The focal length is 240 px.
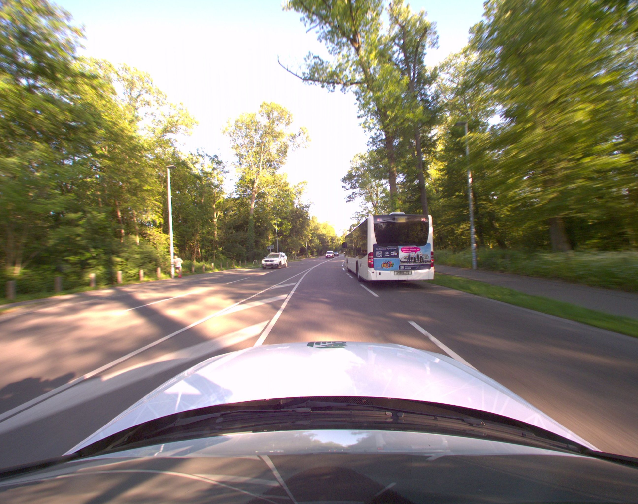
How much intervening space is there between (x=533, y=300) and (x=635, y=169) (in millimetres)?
9974

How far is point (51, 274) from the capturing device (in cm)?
1252

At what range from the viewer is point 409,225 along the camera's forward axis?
8397 mm

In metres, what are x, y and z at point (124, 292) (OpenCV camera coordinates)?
(-9.48, 1.96, 11.41)

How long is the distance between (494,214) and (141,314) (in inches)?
993

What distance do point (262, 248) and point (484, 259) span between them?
41.1 meters

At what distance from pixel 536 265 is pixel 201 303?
1299 cm

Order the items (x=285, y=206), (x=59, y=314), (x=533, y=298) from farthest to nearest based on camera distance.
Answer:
(x=285, y=206) > (x=59, y=314) > (x=533, y=298)

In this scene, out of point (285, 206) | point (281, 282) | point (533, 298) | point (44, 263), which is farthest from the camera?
point (285, 206)

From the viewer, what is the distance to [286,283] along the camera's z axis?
12446 mm

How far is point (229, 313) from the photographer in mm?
6223

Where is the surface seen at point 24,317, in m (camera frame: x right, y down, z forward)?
(-8.38, 1.84, 6.69)

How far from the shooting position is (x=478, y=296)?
25.1 ft

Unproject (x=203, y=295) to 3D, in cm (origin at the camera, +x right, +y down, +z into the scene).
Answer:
(-463, 172, 921)

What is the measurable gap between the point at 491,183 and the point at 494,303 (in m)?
6.66

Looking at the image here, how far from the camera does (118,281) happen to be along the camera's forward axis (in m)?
14.9

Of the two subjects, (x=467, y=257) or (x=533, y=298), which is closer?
(x=533, y=298)

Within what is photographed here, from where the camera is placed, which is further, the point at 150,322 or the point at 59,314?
the point at 59,314

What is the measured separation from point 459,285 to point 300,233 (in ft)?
191

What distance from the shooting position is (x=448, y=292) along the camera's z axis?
8.32 metres

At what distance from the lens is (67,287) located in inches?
496

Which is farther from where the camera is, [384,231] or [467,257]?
[467,257]

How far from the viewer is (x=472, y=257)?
14245mm
